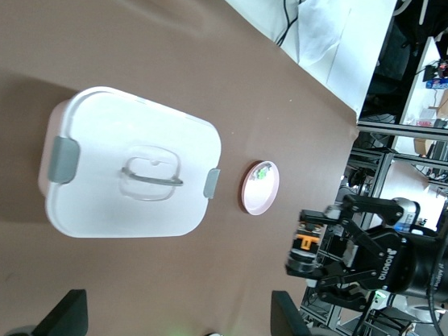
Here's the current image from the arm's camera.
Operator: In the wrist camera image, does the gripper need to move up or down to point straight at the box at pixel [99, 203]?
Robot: Up
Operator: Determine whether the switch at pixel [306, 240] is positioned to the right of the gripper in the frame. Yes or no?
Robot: Yes
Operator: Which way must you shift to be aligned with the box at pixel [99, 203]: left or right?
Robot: Left
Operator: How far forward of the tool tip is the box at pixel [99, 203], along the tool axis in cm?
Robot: 33.7 centimeters
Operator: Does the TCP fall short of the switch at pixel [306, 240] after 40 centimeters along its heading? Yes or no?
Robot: No
